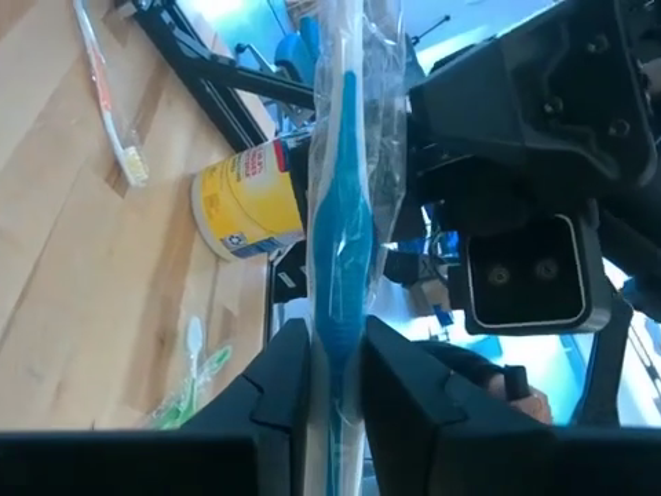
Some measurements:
In this image, the depth of the surface at (58, 39) is roughly 33.6 centimeters.
The depth of the surface at (22, 148) is 27.6 centimeters.
Behind the surface at (627, 108), at a greater camera distance, sits the surface at (116, 35), by 27.8 centimeters.
The distance from the camera to the surface at (394, 437) is 7.5 centimeters.
In camera coordinates, the surface at (401, 393) has a depth of 7.2 centimeters.
Relative to the camera, the surface at (612, 163) sits at a depth of 13.6 centimeters.
